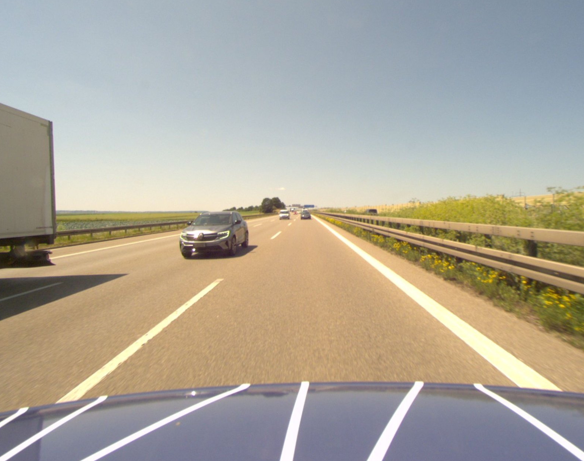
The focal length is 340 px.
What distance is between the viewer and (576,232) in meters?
4.94

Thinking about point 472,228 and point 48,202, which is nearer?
point 472,228

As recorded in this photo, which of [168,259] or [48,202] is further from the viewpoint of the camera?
[168,259]

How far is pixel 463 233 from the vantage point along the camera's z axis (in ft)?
23.7

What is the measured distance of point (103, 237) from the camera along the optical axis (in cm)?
2284

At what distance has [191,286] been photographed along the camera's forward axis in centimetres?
792

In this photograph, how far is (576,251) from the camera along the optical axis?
13.4 feet

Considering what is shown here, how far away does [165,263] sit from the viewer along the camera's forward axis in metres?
11.6

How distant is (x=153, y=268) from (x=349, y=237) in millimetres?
11247

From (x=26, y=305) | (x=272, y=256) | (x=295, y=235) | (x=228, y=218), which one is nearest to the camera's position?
(x=26, y=305)

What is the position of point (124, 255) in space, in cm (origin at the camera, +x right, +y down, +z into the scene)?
(-688, 102, 1441)

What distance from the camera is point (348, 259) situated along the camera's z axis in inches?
424

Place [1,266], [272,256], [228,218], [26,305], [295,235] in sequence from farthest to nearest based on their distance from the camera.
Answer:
1. [295,235]
2. [228,218]
3. [272,256]
4. [1,266]
5. [26,305]

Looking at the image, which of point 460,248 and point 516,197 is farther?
point 516,197

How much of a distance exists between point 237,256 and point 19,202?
6664 millimetres

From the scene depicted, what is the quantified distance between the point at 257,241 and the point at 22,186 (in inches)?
458

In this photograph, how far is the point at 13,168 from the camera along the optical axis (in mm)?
7666

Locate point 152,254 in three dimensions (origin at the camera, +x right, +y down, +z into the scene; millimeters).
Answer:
(-5810, 987, 14569)

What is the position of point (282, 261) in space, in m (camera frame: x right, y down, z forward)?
(-0.26, 0.99, 11.14)

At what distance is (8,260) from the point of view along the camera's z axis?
8.88 meters

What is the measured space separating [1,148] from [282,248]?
9854 millimetres

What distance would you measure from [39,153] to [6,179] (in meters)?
1.16

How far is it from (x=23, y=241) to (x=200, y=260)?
201 inches
